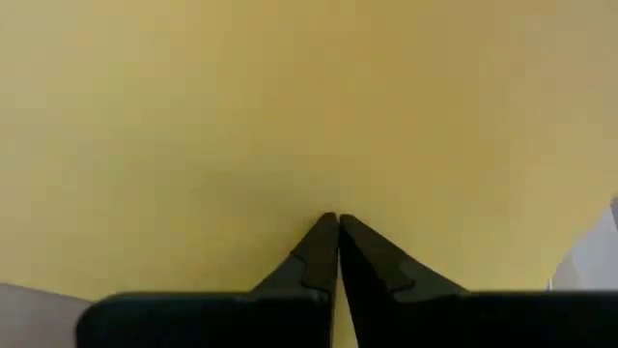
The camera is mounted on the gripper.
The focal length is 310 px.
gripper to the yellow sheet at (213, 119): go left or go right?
left
